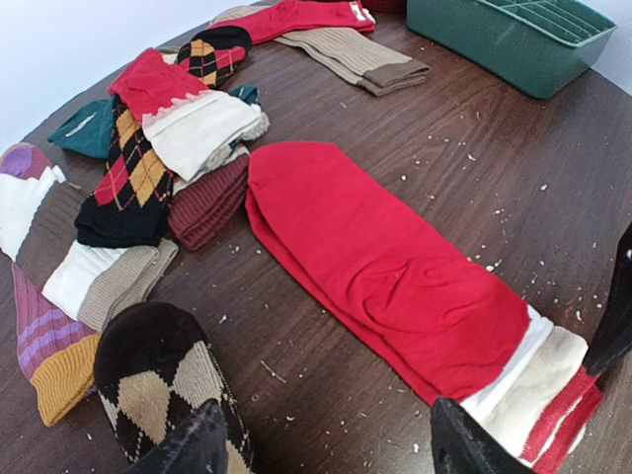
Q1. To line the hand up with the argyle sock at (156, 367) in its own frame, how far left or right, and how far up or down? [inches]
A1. Shift 3.8 inches to the left and 1.6 inches down.

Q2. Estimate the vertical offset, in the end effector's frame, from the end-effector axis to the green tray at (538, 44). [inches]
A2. The up/down offset of the green tray at (538, 44) from the tool axis, in the gripper's frame, is 6.6 inches up.

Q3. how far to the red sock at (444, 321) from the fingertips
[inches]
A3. It's 4.1 inches.

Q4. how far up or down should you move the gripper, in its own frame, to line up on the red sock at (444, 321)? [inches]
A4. The up/down move of the end effector in its own frame that lines it up with the red sock at (444, 321) is 1.0 inches down.

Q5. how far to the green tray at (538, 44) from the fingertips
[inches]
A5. It's 14.4 inches.

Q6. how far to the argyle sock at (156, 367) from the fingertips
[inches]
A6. It's 4.6 inches.

